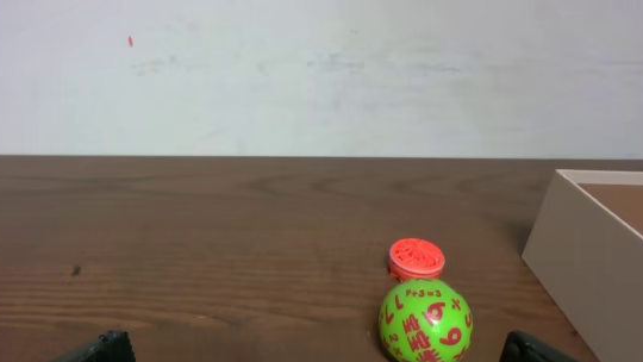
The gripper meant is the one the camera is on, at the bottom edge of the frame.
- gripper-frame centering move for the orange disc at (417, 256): Right: 4.0 inches, then down: 4.9 inches
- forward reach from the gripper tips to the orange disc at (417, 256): 9.5 inches
